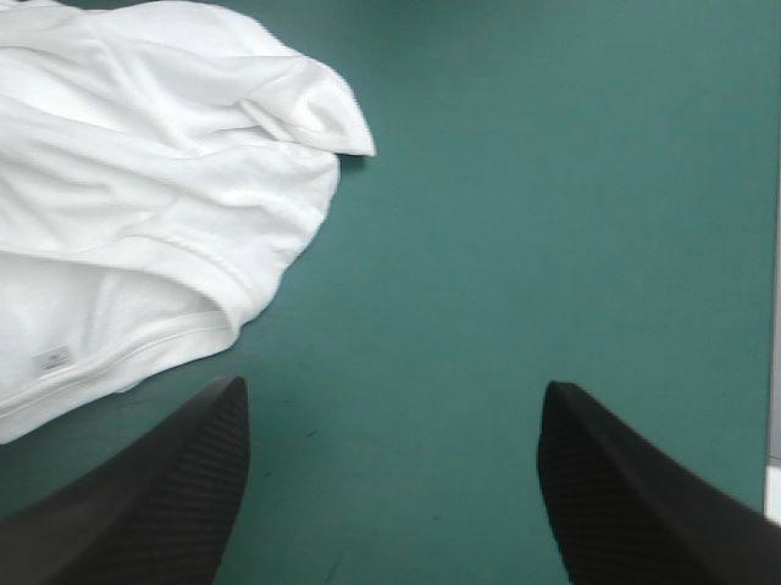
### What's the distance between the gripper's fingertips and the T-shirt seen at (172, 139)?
About 29.2 cm straight-line.

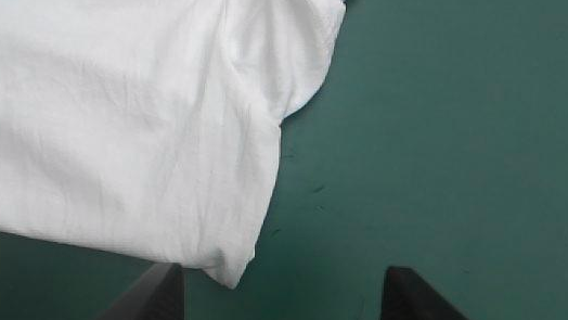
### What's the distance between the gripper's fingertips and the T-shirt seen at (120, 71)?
About 19.6 cm straight-line.

